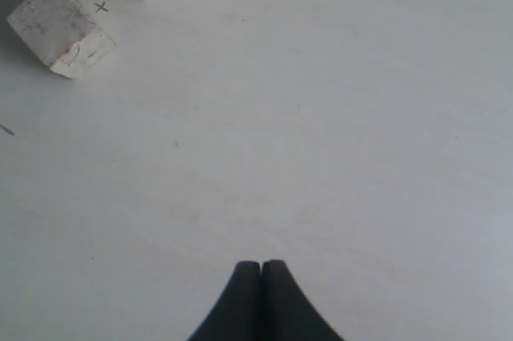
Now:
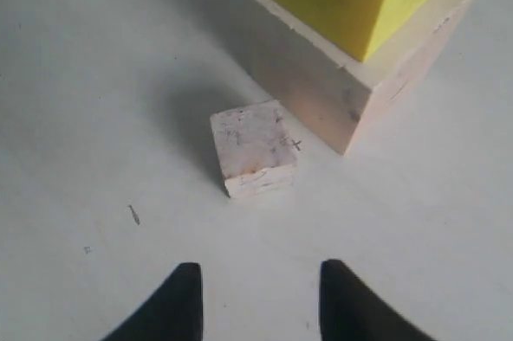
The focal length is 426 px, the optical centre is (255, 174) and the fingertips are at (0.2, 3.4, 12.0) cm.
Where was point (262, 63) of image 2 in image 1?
out of view
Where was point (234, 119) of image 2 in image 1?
[28, 12]
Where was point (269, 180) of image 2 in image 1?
[91, 50]
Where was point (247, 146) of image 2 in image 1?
[51, 31]
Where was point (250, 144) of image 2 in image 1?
[52, 28]
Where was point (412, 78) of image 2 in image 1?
out of view
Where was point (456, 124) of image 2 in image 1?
out of view
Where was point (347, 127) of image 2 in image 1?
out of view
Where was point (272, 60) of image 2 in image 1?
out of view
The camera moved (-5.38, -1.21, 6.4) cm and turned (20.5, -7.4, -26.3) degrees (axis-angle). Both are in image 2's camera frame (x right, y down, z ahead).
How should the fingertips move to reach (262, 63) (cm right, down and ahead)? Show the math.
Same point in image 1: out of view, so can't triangulate
Depth by eye ≈ 25.2 cm
Right of the camera = (x − centre x) × depth ÷ focal length = (262 − 255) × 25.2 ÷ 426 = 0.4 cm
Down from the camera = (y − centre y) × depth ÷ focal length = (63 − 174) × 25.2 ÷ 426 = -6.6 cm
Offset = (right, down, depth) − fingertips = (0.4, -6.6, 25.2) − (0.2, 3.4, 12.0) = (0.2, -10.0, 13.2) cm
Between the fingers? no
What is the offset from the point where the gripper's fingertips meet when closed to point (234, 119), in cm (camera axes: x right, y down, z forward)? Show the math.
Same point in image 1: (28, 12)
Lens distortion: small
Corrected for the turn = (28, 12) rotated by (-20.5, 7.4, 26.3) degrees = (159, 111)
Parallax in x = 159 − 234 = -75 px
Pixels from centre = 159 − 255 = -96 px
Depth = (focal length × move right − pixels from centre × move ahead) ÷ parallax = (426 × (-5.38) − (-96) × 6.4) ÷ (-75) = (-2291.88 − (-614.4)) ÷ (-75) = -1677.48 ÷ (-75) = 22.4 cm
Right of the camera = (x − centre x) × depth ÷ focal length = (234 − 255) × 22.4 ÷ 426 = -1.1 cm
Down from the camera = (y − centre y) × depth ÷ focal length = (119 − 174) × 22.4 ÷ 426 = -2.9 cm
Offset = (right, down, depth) − fingertips = (-1.1, -2.9, 22.4) − (0.2, 3.4, 12.0) = (-1.3, -6.3, 10.4) cm
Between the fingers? no
